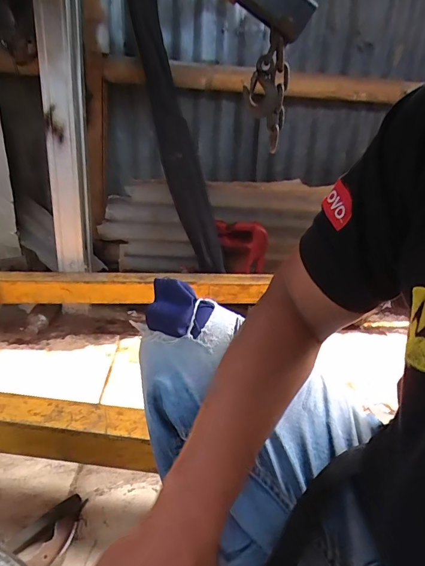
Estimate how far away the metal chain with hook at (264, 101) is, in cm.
73.3
